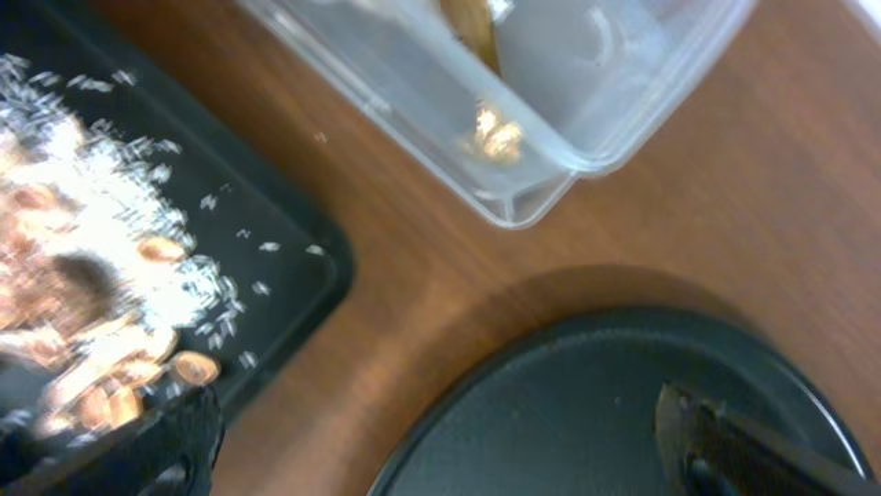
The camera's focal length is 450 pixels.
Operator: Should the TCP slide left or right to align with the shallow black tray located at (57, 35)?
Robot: left
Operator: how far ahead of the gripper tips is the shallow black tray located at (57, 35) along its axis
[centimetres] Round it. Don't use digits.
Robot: eighteen centimetres
